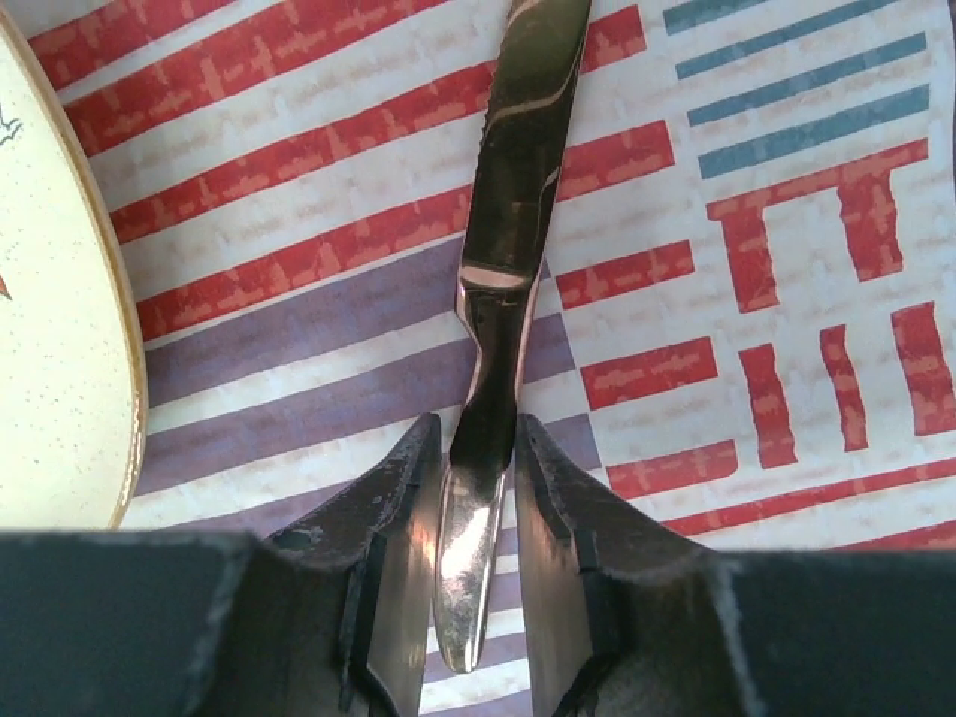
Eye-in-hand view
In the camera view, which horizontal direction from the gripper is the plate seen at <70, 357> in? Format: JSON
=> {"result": "left"}
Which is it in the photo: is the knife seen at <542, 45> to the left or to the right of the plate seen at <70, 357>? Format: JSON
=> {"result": "right"}
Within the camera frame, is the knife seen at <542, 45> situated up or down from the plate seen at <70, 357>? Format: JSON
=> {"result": "up"}
